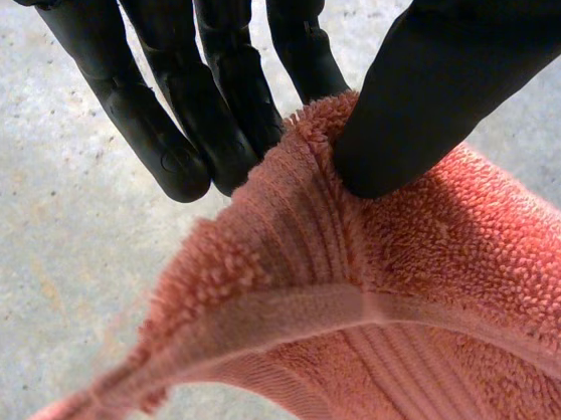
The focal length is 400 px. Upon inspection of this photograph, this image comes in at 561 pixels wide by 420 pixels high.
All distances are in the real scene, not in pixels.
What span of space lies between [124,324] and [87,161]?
29.7cm

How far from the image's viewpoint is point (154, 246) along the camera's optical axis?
70.4 centimetres

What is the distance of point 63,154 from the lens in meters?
0.705

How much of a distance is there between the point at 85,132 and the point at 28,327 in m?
0.349

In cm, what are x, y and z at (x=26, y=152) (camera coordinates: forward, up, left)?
(69.8, 10.3, 45.4)

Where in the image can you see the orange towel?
(410,299)

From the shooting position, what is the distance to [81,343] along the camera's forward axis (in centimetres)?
66.2

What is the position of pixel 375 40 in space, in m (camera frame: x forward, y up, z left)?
(0.823, 0.358, -0.201)

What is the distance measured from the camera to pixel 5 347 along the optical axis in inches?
25.34

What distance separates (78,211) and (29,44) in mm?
336

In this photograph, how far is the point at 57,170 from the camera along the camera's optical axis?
27.55 inches

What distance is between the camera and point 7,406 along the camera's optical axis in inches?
24.83

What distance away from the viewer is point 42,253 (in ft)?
2.214

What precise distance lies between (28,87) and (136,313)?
460 mm

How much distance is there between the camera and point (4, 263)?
2.178 feet
